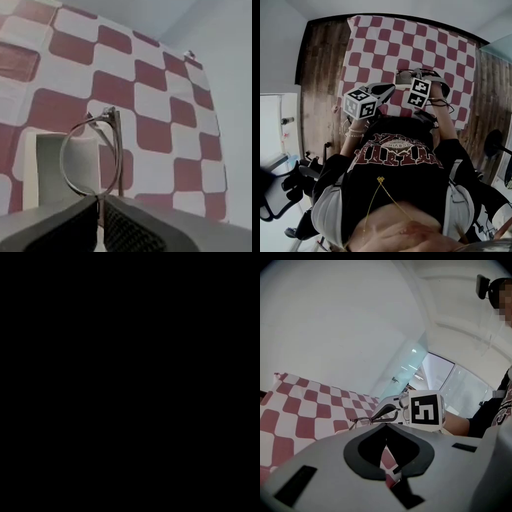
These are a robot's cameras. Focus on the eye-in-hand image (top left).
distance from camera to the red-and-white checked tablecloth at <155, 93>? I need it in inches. 14.2 inches
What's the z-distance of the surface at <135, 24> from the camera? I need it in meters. 1.356 meters
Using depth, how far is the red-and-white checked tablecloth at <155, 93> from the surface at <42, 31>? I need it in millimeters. 262 millimeters
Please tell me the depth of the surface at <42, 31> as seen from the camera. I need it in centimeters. 26.6 centimeters
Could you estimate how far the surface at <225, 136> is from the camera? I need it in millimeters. 974 millimeters
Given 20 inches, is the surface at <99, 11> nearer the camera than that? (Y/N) N
